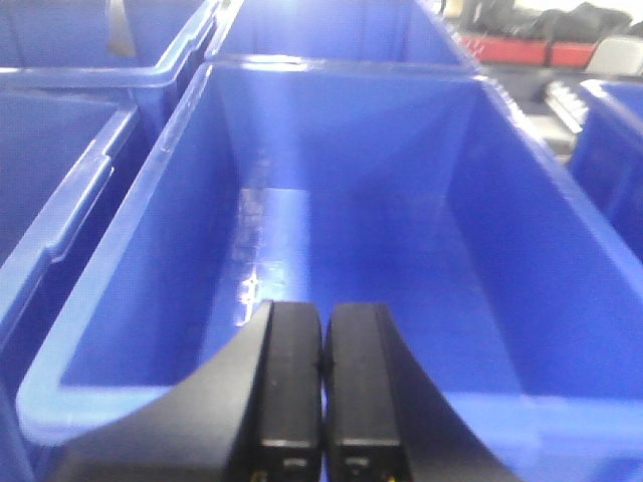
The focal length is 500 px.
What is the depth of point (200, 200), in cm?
49.4
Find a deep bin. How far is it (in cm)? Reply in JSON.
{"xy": [325, 183], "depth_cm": 65.9}
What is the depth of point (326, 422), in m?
0.083
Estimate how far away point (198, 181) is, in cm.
48.8
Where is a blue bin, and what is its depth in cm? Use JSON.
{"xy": [374, 30], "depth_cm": 99.6}
